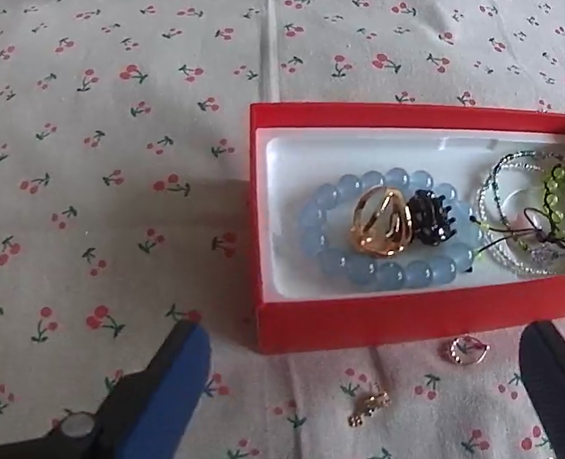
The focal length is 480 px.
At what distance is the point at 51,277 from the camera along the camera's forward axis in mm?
204

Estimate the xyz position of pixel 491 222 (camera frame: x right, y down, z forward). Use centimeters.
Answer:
(9.4, -0.3, 20.0)

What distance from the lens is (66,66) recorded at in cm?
27.0

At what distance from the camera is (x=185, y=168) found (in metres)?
0.24

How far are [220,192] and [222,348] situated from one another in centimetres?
7.8

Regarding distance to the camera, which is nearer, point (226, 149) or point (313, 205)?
point (313, 205)

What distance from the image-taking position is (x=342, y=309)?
16.2 cm

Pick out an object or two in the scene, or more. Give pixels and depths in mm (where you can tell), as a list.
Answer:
- blue bead bracelet (331, 250)
- red jewelry box (427, 317): 179 mm

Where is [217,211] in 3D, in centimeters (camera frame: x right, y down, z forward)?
(-3.2, -0.9, 22.9)

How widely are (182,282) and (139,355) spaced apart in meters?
0.04

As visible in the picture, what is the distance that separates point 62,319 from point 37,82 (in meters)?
0.16

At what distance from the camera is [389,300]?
159 millimetres

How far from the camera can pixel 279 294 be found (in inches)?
6.74

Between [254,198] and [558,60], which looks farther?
[558,60]

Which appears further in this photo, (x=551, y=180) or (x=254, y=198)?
(x=551, y=180)

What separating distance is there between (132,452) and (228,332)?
0.416ft

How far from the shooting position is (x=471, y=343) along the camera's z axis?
204mm

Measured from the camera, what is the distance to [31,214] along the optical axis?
22.1cm
